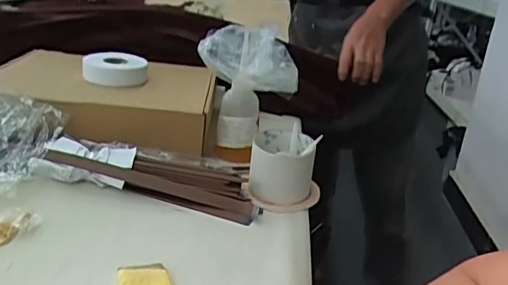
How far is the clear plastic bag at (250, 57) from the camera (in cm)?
70.7
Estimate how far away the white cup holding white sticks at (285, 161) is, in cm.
67.2
